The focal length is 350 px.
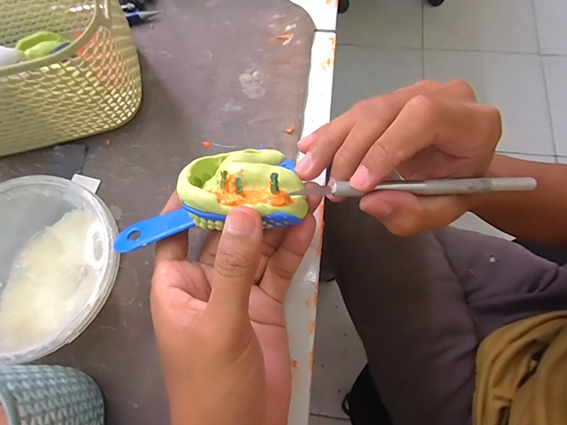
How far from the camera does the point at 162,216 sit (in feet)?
0.662

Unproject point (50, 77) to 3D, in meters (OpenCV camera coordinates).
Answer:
(-0.133, -0.077, 0.203)

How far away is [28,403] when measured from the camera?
0.475 ft

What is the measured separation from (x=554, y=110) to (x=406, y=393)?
1.150 metres

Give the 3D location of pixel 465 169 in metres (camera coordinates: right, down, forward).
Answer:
(0.097, -0.023, 0.185)

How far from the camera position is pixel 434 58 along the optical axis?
1207 mm

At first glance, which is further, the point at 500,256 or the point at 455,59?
the point at 455,59

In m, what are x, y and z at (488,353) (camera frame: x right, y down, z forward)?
(0.238, 0.164, 0.403)

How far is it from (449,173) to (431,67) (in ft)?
3.989

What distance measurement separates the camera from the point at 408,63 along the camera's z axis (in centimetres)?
122.4

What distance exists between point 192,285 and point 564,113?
4.519 ft

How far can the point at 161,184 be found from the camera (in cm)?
25.6

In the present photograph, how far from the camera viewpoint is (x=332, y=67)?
28.5cm

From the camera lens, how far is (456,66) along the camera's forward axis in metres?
1.178

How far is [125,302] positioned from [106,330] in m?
0.020

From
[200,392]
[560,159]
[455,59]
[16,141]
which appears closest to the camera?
[200,392]

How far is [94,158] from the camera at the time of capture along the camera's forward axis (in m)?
0.265

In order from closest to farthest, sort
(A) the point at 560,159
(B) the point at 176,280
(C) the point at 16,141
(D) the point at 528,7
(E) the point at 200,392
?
(E) the point at 200,392, (B) the point at 176,280, (C) the point at 16,141, (A) the point at 560,159, (D) the point at 528,7

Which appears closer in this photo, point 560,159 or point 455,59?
point 560,159

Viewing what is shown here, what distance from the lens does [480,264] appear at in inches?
18.42

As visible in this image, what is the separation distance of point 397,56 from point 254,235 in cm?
127.5

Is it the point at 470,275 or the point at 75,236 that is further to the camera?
the point at 470,275

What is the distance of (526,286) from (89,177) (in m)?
0.505
